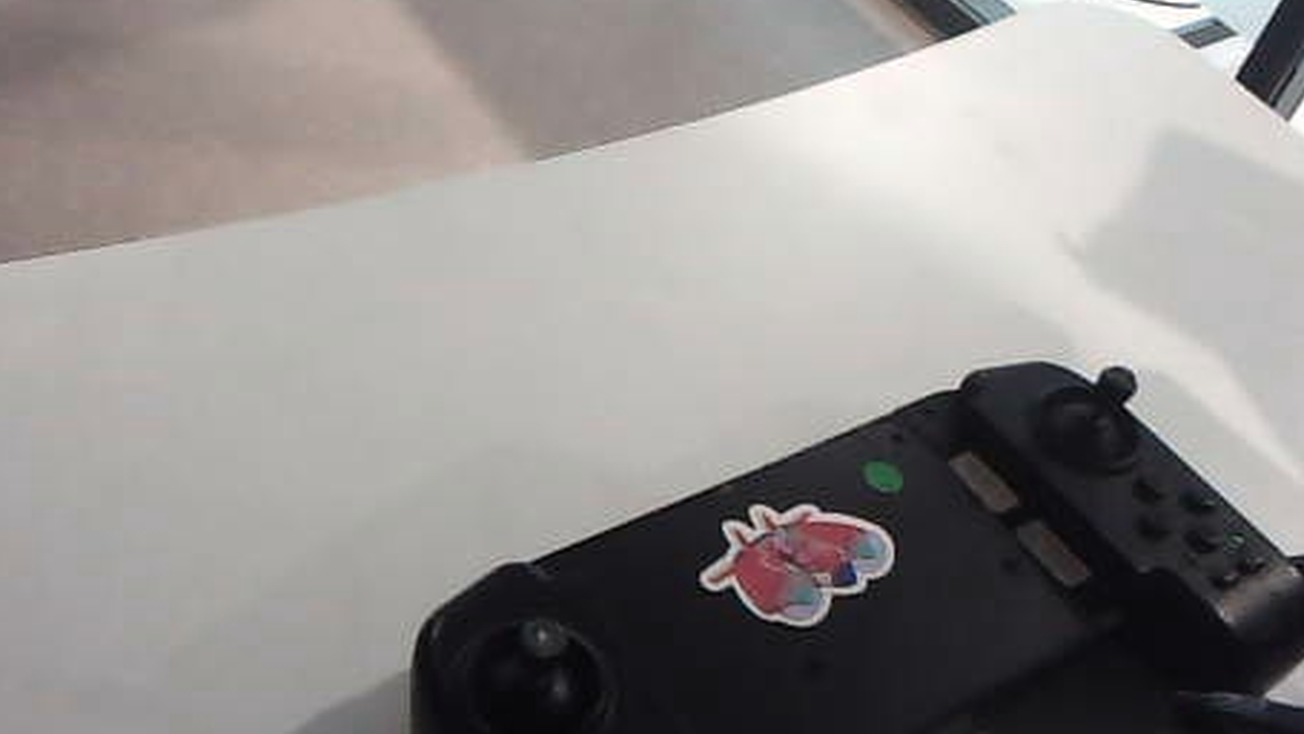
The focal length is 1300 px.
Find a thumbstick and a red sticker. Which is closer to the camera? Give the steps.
Thumbstick: at (534, 678), depth ≈ 26.7 cm
Red sticker: at (803, 557), depth ≈ 31.7 cm
Compare the depths: 26.7 < 31.7
Answer: thumbstick
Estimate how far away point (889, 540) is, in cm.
32.6
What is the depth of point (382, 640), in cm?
31.2
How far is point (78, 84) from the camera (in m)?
1.472
